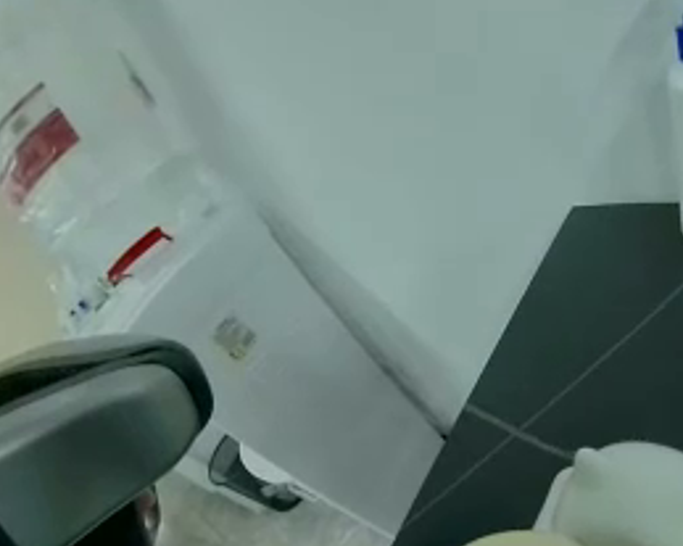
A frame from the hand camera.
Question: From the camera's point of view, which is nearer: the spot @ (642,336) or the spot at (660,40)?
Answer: Between the spot @ (642,336) and the spot at (660,40), the one more in the foreground is the spot @ (642,336).

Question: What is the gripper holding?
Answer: Nothing visible

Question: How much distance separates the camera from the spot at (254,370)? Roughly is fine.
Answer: From the viewpoint of this photo, the spot at (254,370) is 69 cm away.

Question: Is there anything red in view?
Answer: Yes, at the left

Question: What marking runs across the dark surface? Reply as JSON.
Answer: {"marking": "thin light grey lines"}

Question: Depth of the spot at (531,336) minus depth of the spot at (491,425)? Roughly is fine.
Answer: Behind the spot at (491,425), at a greater camera distance, sits the spot at (531,336), by 3 cm.

